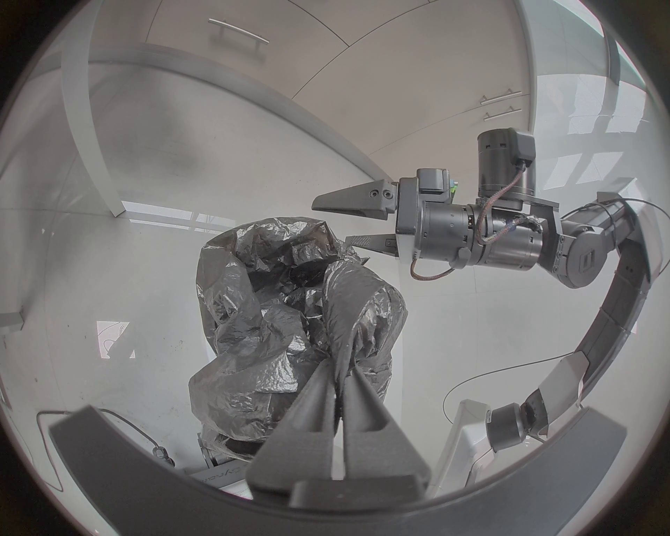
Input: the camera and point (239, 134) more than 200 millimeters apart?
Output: Yes.
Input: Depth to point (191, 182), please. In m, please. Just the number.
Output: 0.31
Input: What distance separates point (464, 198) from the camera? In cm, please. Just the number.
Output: 74
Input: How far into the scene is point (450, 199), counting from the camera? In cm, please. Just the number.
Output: 16
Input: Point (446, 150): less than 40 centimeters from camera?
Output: No.
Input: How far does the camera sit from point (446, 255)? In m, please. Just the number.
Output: 0.15
